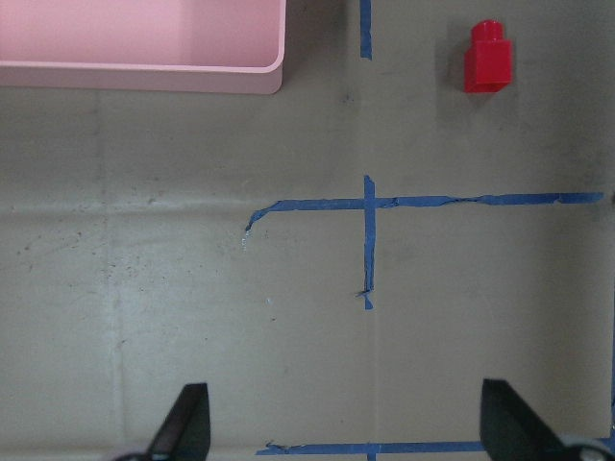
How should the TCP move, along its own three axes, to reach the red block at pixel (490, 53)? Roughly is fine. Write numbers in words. Right: one hundred forty-one millimetres, up: one hundred eighty-three millimetres, forward: two hundred forty-two millimetres
